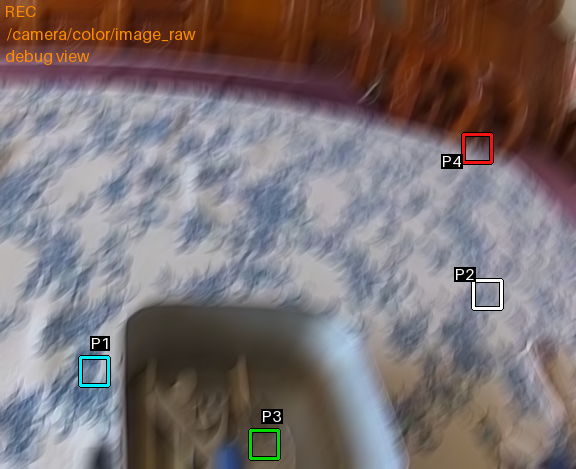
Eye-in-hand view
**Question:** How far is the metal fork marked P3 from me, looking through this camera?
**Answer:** 22.1cm.

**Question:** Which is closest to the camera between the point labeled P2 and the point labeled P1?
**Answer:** The point labeled P1.

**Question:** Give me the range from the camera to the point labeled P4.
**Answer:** 91.7cm.

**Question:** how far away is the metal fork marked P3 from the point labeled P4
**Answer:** 84.9cm.

